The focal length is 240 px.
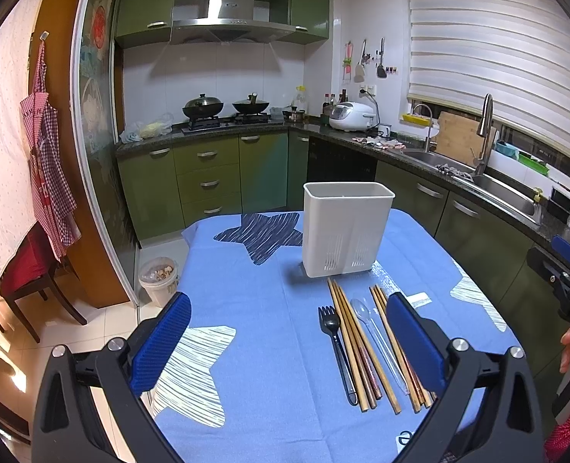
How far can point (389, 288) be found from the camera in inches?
15.31

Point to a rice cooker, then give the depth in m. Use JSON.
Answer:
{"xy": [352, 116], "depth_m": 1.392}

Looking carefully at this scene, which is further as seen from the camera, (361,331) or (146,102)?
(146,102)

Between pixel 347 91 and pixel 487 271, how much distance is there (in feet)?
5.69

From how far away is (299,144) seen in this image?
5.286ft

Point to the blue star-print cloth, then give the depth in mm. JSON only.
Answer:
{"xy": [252, 361], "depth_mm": 272}

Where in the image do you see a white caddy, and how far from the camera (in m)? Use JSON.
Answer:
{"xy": [346, 229], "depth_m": 0.363}

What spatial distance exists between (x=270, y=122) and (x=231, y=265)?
161.8 centimetres

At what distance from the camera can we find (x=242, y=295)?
374 millimetres

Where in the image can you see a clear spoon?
(375,334)

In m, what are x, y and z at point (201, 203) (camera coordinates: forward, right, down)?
(1.676, -0.627, -0.209)

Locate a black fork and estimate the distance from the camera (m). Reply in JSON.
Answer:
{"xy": [335, 346], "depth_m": 0.293}

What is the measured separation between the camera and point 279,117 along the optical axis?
1.94 meters

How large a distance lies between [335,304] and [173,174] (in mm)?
1477

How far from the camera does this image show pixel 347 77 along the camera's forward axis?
1.65 m

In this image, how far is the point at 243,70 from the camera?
174.7cm

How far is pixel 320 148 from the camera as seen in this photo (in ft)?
4.61

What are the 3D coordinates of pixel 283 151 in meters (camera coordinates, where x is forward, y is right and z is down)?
(1.762, -0.013, -0.620)

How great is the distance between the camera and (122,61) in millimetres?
1182

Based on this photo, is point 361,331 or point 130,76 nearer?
point 361,331

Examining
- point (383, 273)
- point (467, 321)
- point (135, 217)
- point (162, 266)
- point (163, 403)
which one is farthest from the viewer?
point (135, 217)

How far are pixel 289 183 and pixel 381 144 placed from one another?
93.3 centimetres
